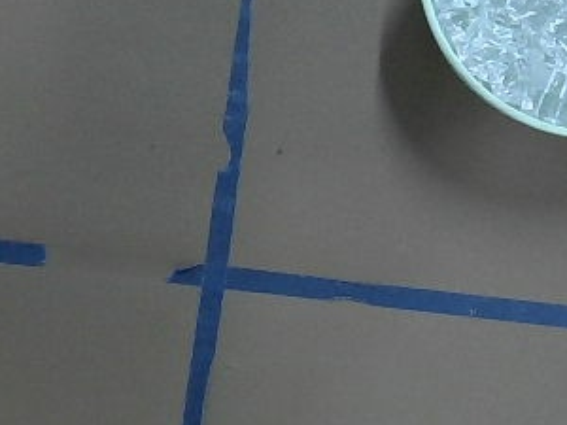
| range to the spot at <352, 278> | 379 mm |
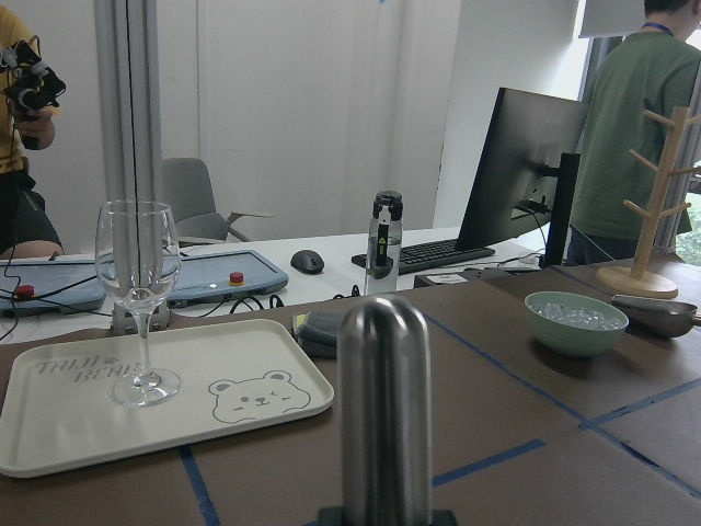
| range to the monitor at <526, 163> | 1090 mm |
